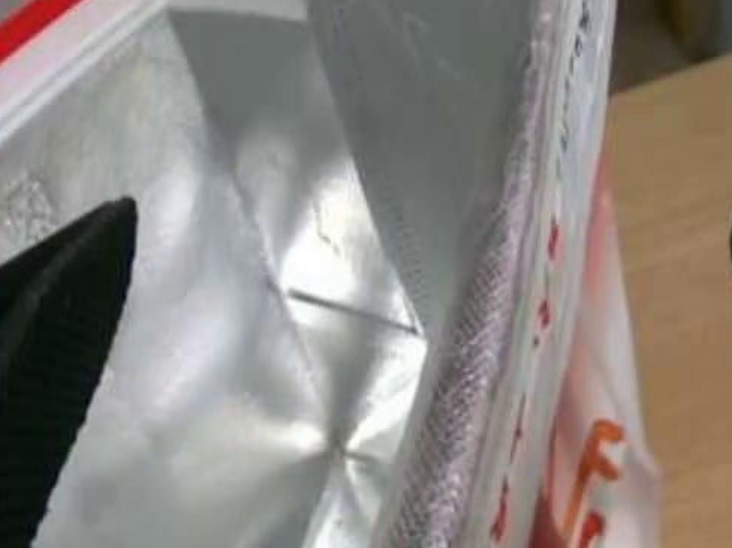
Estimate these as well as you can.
How far back from the lens is the surface at (45, 54)? Round it.
Answer: That's 28cm.
Distance from camera: which is greater, the surface at (711, 111) or the surface at (18, 120)?
Answer: Probably the surface at (711, 111).
In this picture, how far from the camera is the surface at (666, 184)? Round it.
Answer: Maybe 54cm.
What's the depth to the surface at (660, 125)? Round it.
Answer: Maybe 59cm.
how far is it the surface at (45, 54) to the surface at (18, 120)
Round it.
Answer: My estimate is 2cm.
